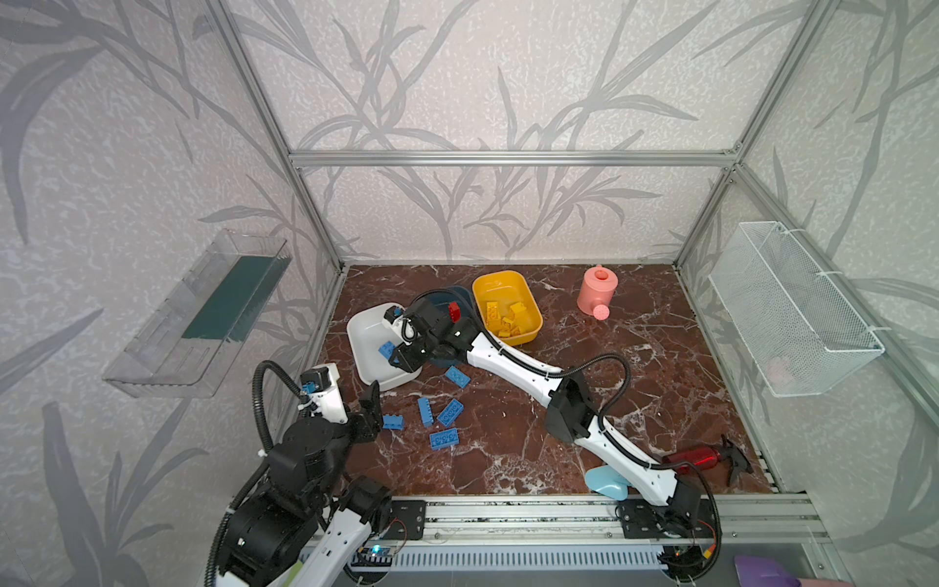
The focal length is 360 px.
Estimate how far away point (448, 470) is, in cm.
81.8
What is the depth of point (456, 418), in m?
0.883
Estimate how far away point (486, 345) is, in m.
0.680
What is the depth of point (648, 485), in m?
0.646
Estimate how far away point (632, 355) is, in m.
1.004
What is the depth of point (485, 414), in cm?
89.8
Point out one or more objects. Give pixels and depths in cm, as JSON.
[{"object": "blue lego brick diagonal", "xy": [453, 409], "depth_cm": 88.6}, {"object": "purple toy object", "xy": [768, 571], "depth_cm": 68.7}, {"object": "blue lego brick upright", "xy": [424, 402], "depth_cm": 89.4}, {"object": "white wire basket", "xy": [797, 342], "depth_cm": 77.8}, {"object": "pink toy watering can", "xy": [599, 282], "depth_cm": 102.2}, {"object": "blue lego brick", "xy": [445, 438], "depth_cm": 84.5}]
